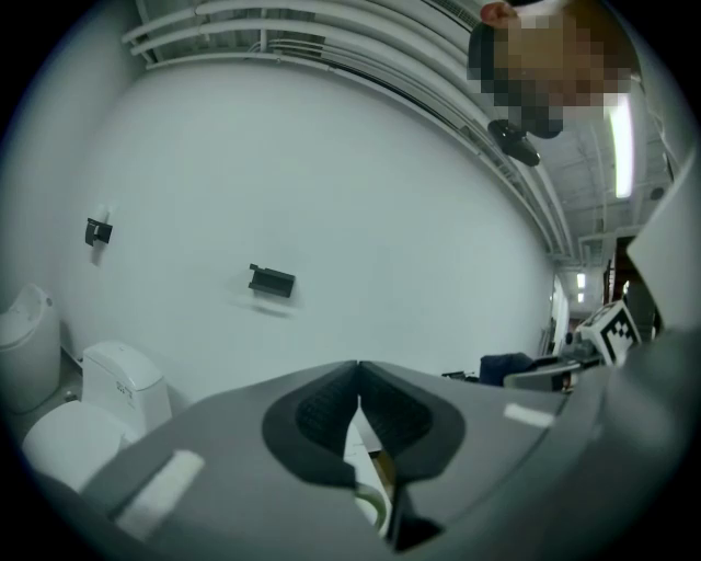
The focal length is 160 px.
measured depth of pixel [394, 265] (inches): 32.6
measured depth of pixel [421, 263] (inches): 34.5
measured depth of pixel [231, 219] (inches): 23.6
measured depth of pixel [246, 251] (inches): 24.7
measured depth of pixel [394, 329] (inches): 32.9
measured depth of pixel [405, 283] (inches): 33.4
